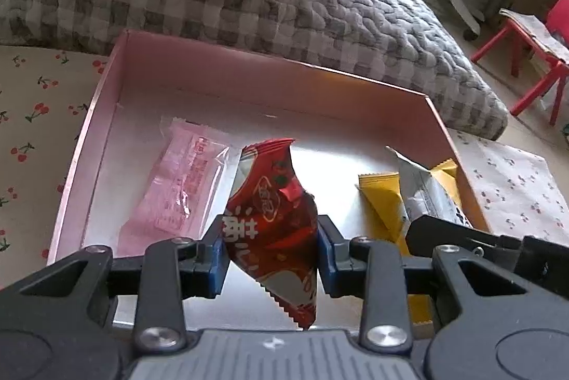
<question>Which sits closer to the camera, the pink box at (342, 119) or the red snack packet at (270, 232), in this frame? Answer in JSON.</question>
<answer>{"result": "red snack packet"}</answer>
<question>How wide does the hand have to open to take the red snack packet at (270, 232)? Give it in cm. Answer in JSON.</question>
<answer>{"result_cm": 3.1}</answer>
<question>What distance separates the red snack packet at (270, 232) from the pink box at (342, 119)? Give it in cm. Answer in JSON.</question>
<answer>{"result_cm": 21.0}</answer>
